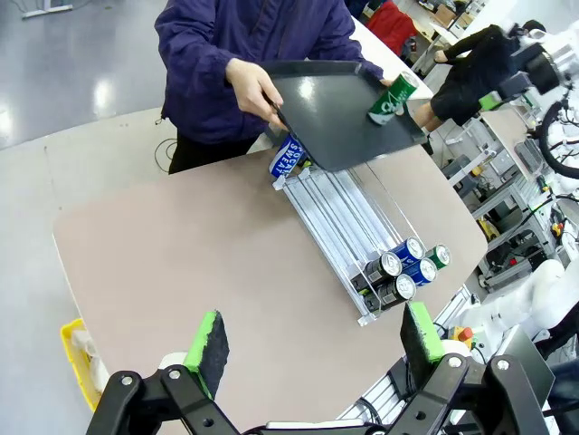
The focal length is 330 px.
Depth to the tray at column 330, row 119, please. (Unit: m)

0.656

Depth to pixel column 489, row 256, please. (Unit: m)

2.332

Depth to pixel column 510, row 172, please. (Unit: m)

2.855

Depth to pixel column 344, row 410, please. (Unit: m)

0.566

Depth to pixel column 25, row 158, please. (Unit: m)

1.339

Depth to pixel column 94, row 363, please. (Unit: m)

1.051

